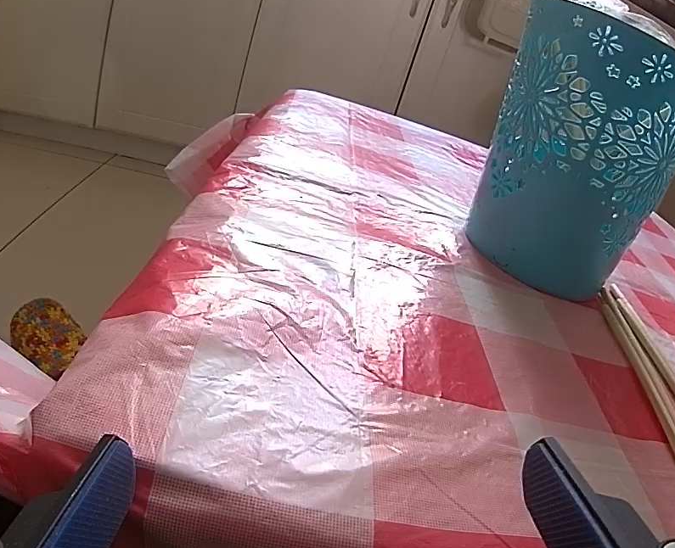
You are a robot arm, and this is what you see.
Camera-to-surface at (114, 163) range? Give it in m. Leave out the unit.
1.247

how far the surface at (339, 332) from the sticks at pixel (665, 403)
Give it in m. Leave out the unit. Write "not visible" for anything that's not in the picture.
0.165

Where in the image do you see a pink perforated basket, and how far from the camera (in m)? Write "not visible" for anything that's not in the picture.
not visible

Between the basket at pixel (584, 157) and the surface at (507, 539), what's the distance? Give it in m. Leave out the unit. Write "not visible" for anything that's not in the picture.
0.200

